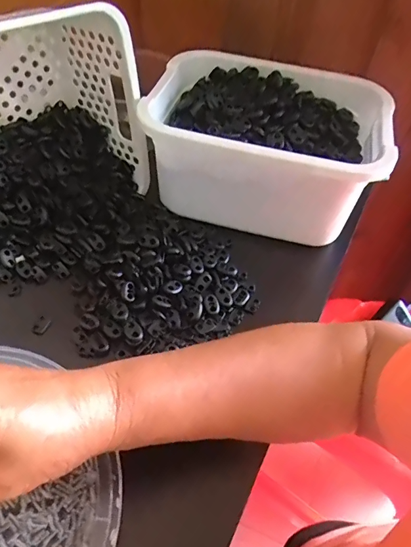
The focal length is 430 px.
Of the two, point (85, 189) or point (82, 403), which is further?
point (85, 189)

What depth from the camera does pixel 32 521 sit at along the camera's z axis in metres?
0.287

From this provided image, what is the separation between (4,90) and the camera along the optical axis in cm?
45.0

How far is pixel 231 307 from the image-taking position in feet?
1.354

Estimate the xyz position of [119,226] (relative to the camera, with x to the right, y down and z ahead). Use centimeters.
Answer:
(-9.0, -4.9, 45.0)

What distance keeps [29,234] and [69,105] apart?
0.174m

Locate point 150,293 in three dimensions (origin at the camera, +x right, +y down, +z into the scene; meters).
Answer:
(-0.051, 0.019, 0.403)

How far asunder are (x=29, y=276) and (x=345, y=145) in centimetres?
36.2

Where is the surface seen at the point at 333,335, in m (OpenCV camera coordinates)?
(0.095, 0.046, 0.319)

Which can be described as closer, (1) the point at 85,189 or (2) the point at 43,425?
(2) the point at 43,425

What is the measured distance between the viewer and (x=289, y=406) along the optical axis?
306 millimetres

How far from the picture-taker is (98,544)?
0.911 ft

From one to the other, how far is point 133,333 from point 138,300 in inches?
1.39

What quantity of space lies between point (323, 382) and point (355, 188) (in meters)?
0.181

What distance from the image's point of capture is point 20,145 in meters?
0.452

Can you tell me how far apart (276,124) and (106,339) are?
0.280m

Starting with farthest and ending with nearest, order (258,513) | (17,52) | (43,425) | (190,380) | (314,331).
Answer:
(258,513) > (17,52) > (314,331) > (190,380) > (43,425)

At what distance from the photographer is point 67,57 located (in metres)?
0.469

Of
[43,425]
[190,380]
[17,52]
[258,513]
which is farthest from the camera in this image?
[258,513]

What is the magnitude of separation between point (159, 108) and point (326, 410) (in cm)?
33.7

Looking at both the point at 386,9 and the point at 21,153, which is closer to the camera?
the point at 21,153

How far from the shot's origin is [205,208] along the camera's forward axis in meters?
0.466

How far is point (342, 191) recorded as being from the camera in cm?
38.2
